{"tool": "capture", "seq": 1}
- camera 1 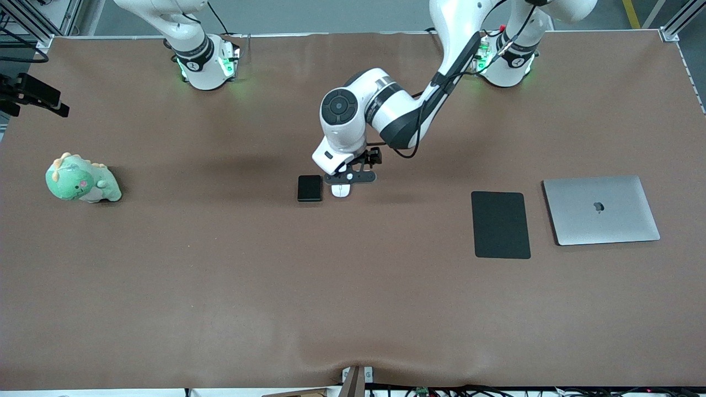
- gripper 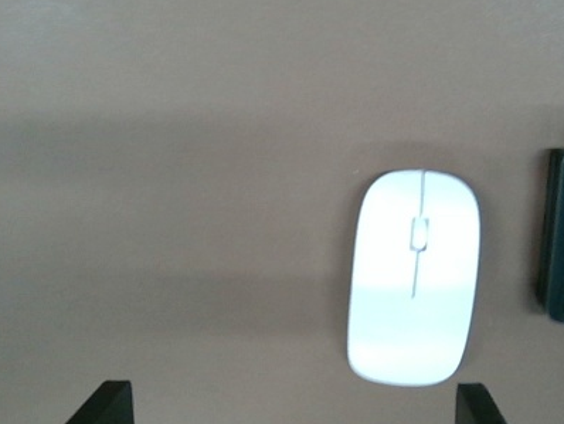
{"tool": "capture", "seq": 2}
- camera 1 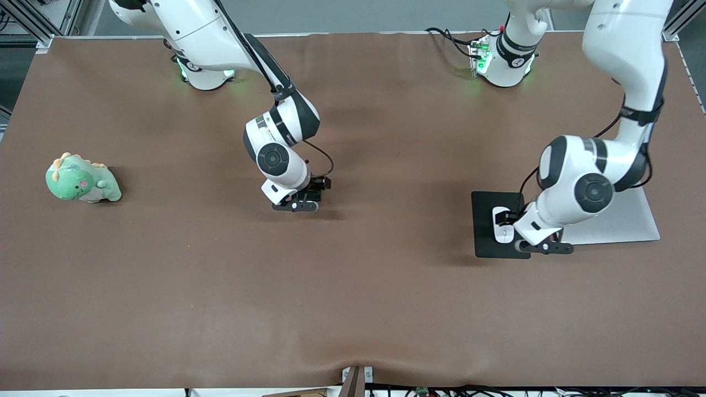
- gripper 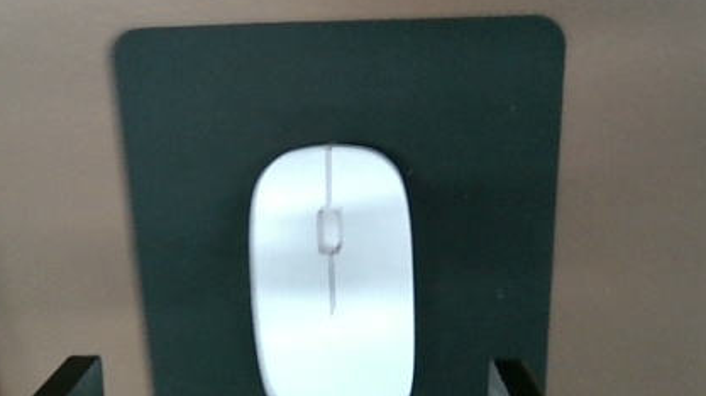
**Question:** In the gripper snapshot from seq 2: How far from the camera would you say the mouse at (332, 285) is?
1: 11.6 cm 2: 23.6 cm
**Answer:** 2

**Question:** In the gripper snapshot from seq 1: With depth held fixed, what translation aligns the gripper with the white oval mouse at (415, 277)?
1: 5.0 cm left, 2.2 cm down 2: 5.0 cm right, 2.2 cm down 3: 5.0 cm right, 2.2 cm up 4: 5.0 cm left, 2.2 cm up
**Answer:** 3

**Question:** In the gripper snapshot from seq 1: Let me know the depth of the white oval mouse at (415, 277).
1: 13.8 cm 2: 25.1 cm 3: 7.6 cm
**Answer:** 2

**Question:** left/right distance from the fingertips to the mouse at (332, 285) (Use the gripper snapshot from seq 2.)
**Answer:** 0.9 cm right.

